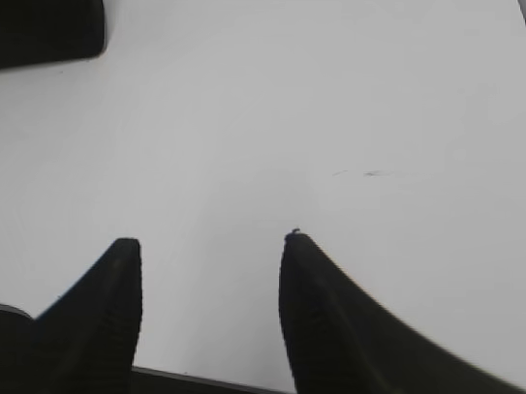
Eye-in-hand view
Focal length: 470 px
<question>How much lateral travel brings the tool tip in line with the bag @ x=13, y=10?</question>
<answer>14.9 centimetres to the left</answer>
<question>From the tips of the fingers, how far forward along the approach axis is the bag @ x=13, y=10?</question>
<answer>~29.5 centimetres</answer>
